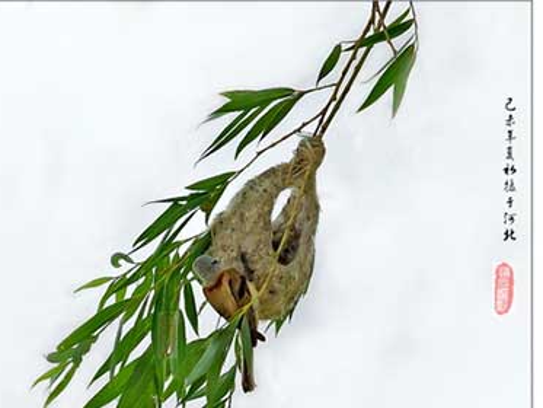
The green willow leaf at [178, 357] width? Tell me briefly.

About 0.01 metres across.

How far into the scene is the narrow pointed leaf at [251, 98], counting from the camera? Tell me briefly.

1.51 metres.

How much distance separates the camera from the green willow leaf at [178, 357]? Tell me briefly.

Approximately 1.45 metres.

